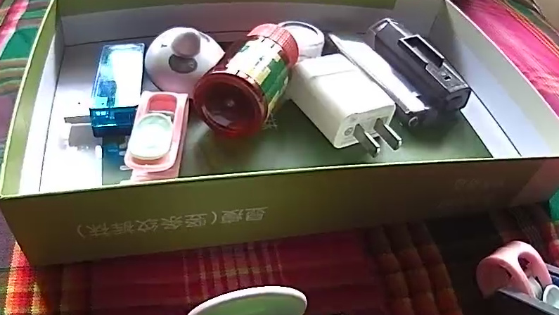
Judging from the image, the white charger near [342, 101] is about 0.053 metres long.
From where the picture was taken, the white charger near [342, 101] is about 0.176 metres away.
